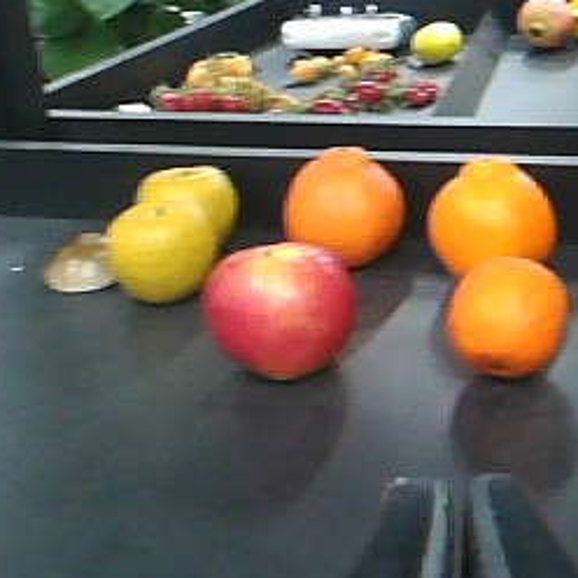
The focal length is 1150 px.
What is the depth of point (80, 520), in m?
0.630
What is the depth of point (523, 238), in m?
0.858
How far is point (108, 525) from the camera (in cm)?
62.3
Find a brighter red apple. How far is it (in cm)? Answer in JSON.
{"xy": [280, 299], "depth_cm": 73.0}
